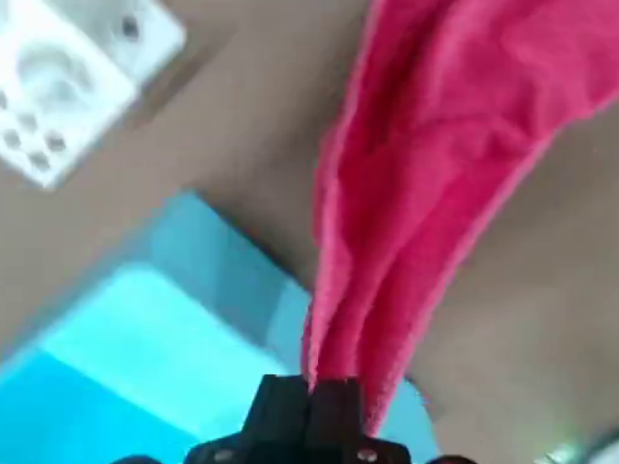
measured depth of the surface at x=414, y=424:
39 centimetres
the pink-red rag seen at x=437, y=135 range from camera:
29 centimetres
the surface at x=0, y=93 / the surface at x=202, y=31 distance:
11 centimetres
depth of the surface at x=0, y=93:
20 centimetres
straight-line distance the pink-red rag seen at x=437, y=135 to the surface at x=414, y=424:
24 centimetres
